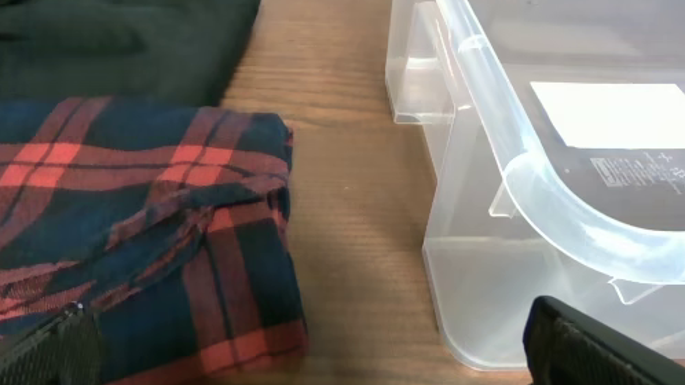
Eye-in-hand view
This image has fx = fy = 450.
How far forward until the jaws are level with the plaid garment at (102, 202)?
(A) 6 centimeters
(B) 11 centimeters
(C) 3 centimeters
B
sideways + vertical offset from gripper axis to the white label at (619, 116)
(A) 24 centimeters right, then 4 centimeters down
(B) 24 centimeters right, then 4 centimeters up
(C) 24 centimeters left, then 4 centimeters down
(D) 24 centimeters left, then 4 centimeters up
A
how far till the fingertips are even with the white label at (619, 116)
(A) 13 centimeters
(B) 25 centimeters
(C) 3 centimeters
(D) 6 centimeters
B
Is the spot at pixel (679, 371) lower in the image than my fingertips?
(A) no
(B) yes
B
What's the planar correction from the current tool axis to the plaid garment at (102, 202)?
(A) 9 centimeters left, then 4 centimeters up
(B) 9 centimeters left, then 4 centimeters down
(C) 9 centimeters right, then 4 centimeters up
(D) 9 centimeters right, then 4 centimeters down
B
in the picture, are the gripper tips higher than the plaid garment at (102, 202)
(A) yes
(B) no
B
